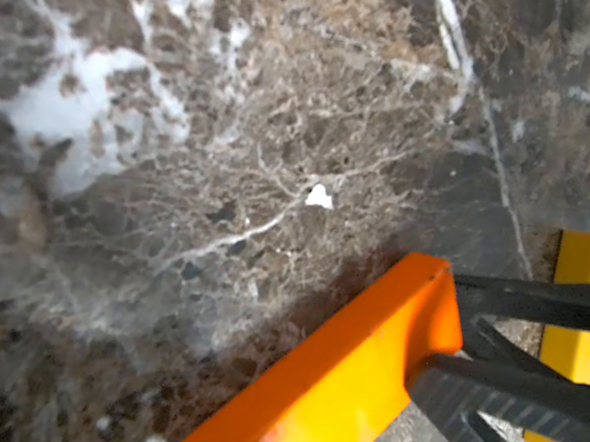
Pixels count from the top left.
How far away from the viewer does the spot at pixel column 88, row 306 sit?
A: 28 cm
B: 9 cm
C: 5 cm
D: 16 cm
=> B
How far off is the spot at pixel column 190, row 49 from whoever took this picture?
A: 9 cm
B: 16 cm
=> A
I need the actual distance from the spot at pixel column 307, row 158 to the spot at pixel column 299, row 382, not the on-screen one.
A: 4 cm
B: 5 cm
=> B
